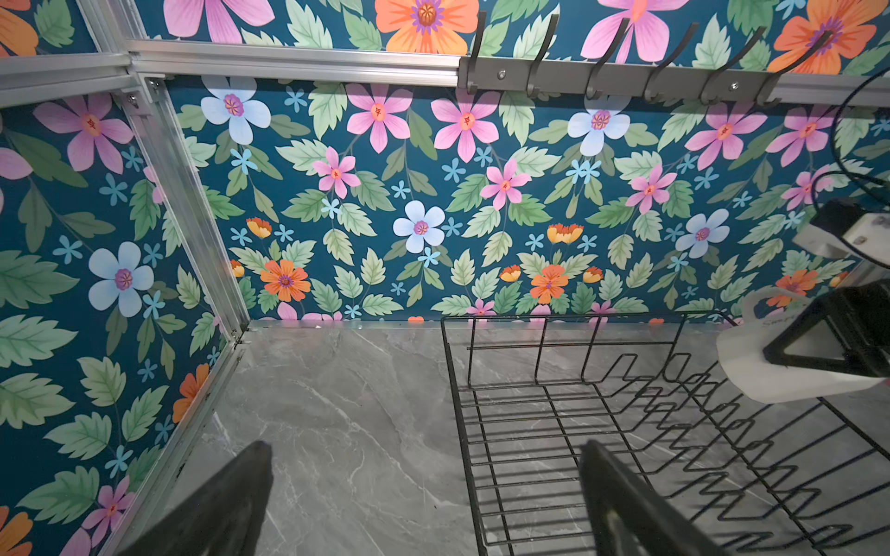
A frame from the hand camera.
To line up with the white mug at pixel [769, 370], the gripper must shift right.
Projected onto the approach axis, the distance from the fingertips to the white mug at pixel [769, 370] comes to 18.1 cm.
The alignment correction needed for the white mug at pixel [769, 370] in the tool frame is 35.5 cm to the right and 13.1 cm down.
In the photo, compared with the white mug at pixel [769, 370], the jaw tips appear lower.
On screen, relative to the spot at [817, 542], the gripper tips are higher.
